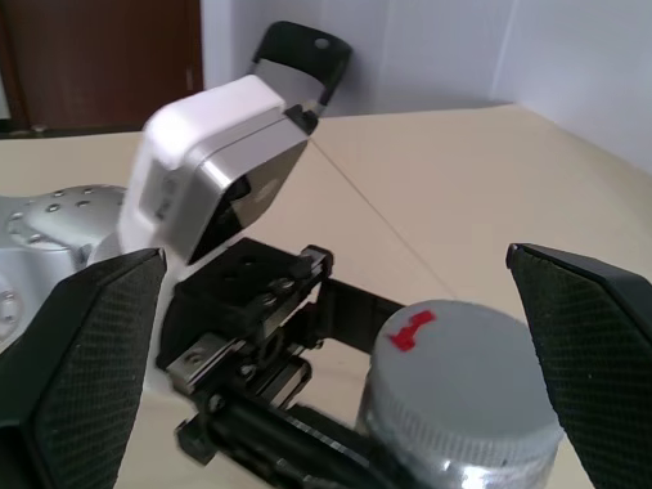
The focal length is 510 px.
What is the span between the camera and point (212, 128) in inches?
4.88

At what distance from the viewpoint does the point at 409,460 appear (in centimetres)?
11.7

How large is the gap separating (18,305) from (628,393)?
20.1cm

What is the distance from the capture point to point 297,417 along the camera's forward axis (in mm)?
135

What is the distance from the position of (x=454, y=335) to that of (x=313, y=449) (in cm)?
4.7

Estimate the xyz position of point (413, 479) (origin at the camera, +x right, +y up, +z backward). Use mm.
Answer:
(19, -53, -117)

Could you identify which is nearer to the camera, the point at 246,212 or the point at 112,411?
the point at 112,411

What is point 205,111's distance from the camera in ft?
0.411

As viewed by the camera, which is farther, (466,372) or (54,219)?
(54,219)

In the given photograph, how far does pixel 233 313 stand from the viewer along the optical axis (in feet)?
0.486

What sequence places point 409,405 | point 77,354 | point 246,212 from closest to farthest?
point 77,354, point 409,405, point 246,212

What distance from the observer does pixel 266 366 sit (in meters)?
0.164

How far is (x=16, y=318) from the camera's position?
0.194 meters

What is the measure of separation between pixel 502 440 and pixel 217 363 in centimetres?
7.6

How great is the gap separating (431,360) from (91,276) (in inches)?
3.35

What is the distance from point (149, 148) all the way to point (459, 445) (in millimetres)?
100

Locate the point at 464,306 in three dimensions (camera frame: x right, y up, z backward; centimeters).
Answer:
(4.0, -1.8, -14.8)

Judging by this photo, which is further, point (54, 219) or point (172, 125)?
point (54, 219)

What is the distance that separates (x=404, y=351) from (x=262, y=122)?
0.071 metres

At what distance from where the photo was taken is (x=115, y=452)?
7.5 cm

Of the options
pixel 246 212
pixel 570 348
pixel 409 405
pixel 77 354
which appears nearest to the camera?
pixel 77 354

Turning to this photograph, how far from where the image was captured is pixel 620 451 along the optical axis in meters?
0.073

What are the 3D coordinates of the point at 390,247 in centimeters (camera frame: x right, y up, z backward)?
(5.8, -0.2, -46.8)
